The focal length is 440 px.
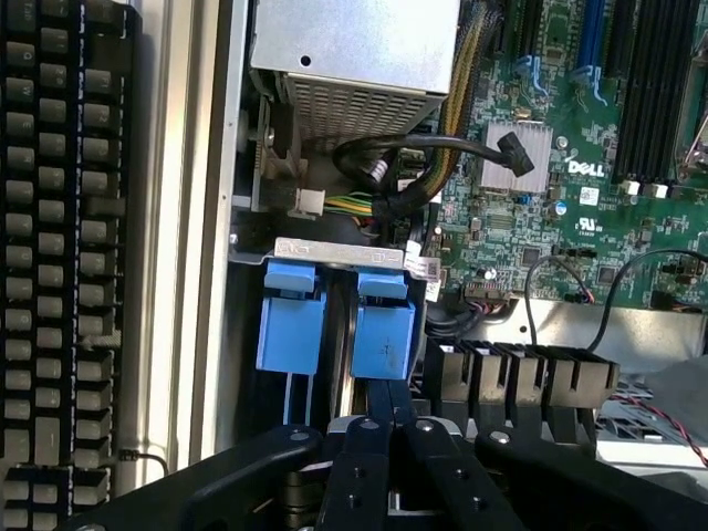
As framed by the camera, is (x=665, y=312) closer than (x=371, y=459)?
No

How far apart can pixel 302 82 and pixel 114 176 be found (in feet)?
0.584

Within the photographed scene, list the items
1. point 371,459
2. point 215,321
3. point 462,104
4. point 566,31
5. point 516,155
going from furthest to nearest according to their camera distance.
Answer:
1. point 566,31
2. point 516,155
3. point 462,104
4. point 215,321
5. point 371,459

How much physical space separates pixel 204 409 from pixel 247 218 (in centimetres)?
6.6

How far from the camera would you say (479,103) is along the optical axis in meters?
0.285

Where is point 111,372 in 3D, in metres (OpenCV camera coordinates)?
(-0.157, 0.066, 0.279)

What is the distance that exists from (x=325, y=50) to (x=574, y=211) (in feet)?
0.775

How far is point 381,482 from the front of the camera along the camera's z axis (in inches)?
3.26

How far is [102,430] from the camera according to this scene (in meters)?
0.273

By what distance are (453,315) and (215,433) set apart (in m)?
0.196

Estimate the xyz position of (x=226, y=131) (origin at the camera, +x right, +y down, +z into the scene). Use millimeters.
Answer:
(-38, -41, 128)

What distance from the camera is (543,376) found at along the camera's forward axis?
232 mm

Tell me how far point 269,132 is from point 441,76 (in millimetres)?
64

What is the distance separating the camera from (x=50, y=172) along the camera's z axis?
9.85 inches

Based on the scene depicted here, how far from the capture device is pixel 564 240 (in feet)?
0.997

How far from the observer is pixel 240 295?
149mm

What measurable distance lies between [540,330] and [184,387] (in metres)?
0.262

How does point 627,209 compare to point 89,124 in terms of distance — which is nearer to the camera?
point 89,124

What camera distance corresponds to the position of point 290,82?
0.457 feet

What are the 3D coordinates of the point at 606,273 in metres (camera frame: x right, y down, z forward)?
(0.181, 0.003, 0.309)

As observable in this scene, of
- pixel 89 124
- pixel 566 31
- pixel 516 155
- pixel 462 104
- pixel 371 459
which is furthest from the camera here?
pixel 566 31

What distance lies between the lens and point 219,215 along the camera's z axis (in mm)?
131

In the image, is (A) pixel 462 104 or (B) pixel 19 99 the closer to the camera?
(A) pixel 462 104
